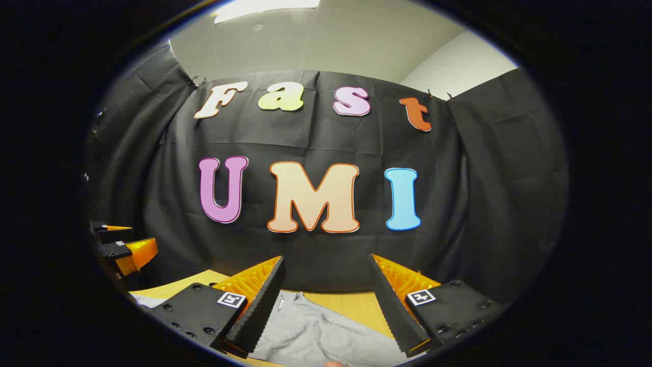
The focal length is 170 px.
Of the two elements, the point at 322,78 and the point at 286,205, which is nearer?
the point at 286,205

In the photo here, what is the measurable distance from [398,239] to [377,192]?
25.2 cm

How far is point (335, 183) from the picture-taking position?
0.674m

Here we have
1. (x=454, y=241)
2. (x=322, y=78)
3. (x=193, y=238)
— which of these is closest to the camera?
(x=193, y=238)

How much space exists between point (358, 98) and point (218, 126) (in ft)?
2.530

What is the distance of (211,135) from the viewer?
58.9 cm

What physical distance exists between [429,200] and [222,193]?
0.943 m

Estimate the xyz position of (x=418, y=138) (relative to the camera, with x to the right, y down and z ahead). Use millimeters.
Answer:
(501, -299, 753)

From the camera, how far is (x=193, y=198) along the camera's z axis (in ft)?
1.779

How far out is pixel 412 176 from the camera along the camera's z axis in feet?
2.284

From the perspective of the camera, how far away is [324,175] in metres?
0.683

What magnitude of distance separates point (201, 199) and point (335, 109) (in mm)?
823

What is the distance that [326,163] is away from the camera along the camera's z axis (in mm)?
698

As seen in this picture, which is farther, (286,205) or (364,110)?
(364,110)

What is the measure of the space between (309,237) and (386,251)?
0.333 meters

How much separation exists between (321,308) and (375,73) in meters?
3.090

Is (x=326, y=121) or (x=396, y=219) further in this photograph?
(x=326, y=121)

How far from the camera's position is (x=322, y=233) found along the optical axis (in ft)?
2.085

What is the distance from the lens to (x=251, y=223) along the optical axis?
2.050ft

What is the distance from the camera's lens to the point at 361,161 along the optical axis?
0.710 meters

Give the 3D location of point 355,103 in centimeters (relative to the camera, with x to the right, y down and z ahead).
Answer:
(16.1, -53.2, 79.1)

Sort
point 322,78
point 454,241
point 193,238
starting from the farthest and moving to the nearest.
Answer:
point 322,78 > point 454,241 > point 193,238

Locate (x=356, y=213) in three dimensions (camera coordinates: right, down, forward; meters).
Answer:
(0.126, 0.124, 0.660)
